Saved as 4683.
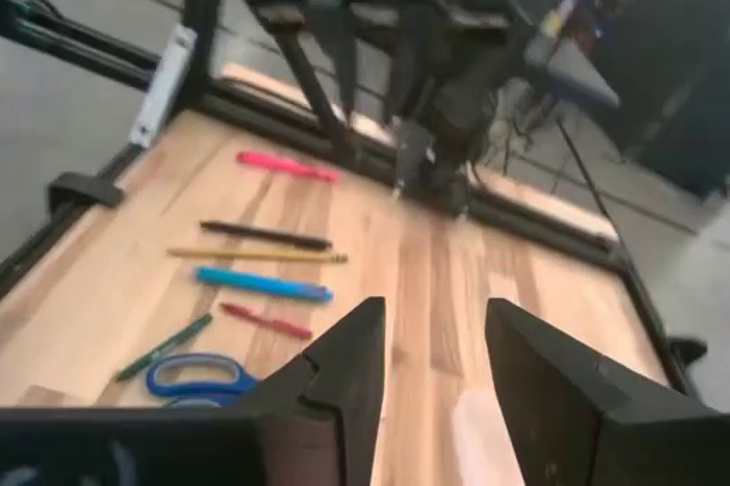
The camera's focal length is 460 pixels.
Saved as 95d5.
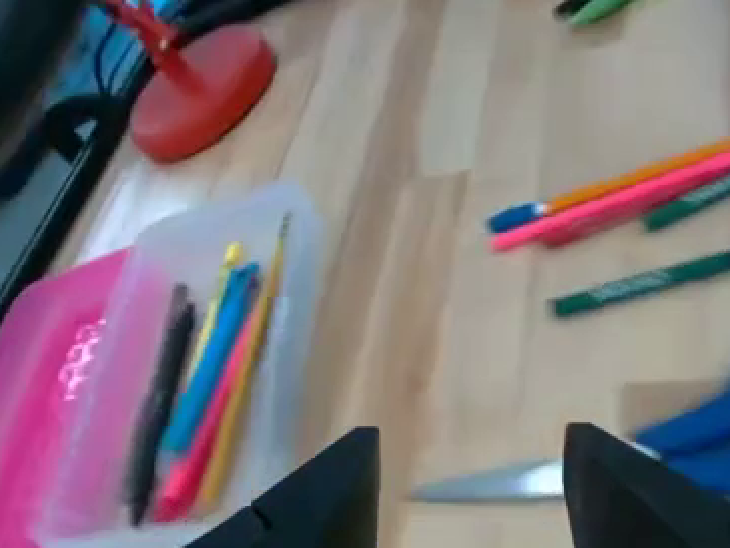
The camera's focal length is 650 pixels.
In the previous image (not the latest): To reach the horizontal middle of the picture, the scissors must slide right.
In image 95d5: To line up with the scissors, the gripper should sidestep right.
